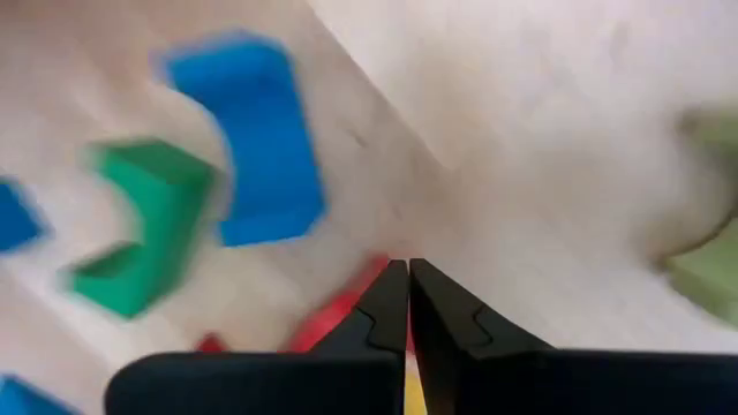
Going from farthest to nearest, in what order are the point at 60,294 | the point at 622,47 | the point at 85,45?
1. the point at 60,294
2. the point at 85,45
3. the point at 622,47

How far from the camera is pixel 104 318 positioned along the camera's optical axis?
17.9cm

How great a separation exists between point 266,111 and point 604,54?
4.38 inches

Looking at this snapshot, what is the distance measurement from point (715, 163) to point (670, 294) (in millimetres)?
49

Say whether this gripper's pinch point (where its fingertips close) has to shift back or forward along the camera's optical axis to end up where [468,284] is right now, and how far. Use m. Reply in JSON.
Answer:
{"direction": "forward", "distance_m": 0.037}

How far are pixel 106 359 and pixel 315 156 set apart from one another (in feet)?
0.510

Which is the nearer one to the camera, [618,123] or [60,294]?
[618,123]

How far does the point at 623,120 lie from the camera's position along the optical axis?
12.2cm

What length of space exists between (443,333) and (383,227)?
0.080 m

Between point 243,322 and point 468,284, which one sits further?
point 243,322

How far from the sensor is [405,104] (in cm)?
13.1

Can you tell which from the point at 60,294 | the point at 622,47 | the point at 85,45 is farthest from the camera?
the point at 60,294

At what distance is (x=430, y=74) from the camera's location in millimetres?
127

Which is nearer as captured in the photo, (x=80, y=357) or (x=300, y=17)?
(x=300, y=17)

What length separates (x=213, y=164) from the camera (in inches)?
5.84

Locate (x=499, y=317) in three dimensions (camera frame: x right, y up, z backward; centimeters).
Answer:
(2.4, -2.0, -6.9)

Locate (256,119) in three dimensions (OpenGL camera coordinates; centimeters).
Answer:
(-3.9, 3.0, -12.5)

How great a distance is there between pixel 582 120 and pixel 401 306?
0.314ft

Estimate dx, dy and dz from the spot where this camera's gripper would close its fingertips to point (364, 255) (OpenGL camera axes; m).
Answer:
(-0.013, 0.000, -0.041)

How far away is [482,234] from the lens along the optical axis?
0.140 m

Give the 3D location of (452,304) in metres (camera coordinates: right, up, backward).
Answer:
(0.016, -0.019, -0.074)

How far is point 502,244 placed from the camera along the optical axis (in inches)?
5.51

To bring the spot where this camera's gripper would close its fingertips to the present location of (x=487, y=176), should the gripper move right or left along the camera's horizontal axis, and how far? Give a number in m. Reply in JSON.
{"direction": "right", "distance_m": 0.032}

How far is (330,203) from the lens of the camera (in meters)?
0.146

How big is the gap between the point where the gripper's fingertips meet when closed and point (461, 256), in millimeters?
42

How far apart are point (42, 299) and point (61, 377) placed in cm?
4.7

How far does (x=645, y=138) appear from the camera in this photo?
12.2 cm
